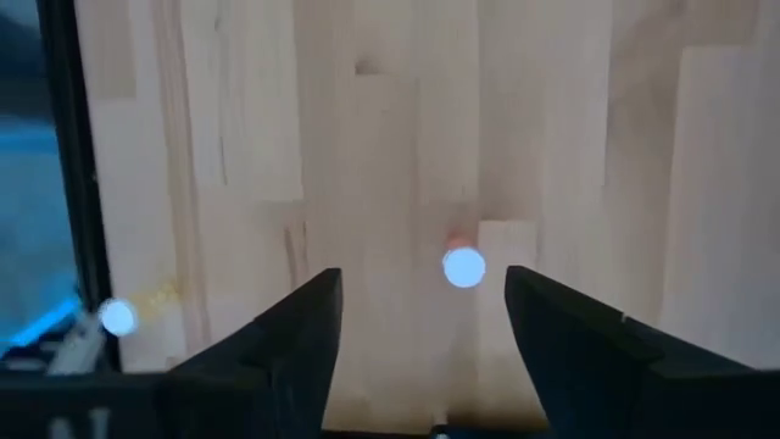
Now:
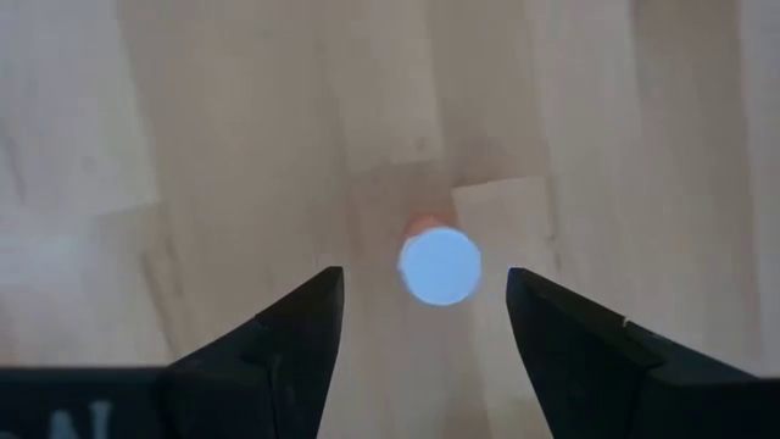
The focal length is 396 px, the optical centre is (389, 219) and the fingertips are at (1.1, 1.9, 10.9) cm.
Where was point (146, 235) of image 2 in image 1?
[290, 217]
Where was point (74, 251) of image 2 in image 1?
[247, 218]
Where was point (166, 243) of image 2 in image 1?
[302, 225]
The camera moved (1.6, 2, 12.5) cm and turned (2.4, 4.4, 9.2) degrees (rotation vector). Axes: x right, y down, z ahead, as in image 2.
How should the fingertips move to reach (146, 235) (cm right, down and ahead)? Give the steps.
In image 1: (290, 217)
Lens distortion: small
Without the rotation = (290, 217) rotated by (-2.4, -4.4, -9.2) degrees = (259, 252)
Parallax in x = 259 - 146 = 113 px
Pixels from centre = 259 - 389 = -130 px
Depth = (focal length * move right - pixels from centre * move ahead) / parallax = (396 * 1.6 - (-130) * 12.5) / 113 = (633.6 - (-1625)) / 113 = 2258.6 / 113 = 20.0 cm
Right of the camera = (x - centre x) * depth / focal length = (146 - 389) * 20.0 / 396 = -12.3 cm
Down from the camera = (y - centre y) * depth / focal length = (235 - 219) * 20.0 / 396 = 0.8 cm
Offset = (right, down, depth) - fingertips = (-12.3, 0.8, 20.0) - (1.1, 1.9, 10.9) = (-13.4, -1.1, 9.1) cm
Would the fingertips close on that exact spot? no
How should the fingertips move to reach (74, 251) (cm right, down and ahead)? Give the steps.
In image 1: (247, 218)
Lens distortion: small
Without the rotation = (247, 218) rotated by (-2.4, -4.4, -9.2) degrees = (215, 261)
Parallax in x = 215 - 74 = 141 px
Pixels from centre = 215 - 389 = -174 px
Depth = (focal length * move right - pixels from centre * move ahead) / parallax = (396 * 1.6 - (-174) * 12.5) / 141 = (633.6 - (-2175)) / 141 = 2808.6 / 141 = 19.9 cm
Right of the camera ≈ -16.1 cm
Down from the camera ≈ 1.6 cm
Offset = (right, down, depth) - fingertips = (-16.1, 1.6, 19.9) - (1.1, 1.9, 10.9) = (-17.2, -0.3, 9.0) cm
Would the fingertips close on that exact spot? no
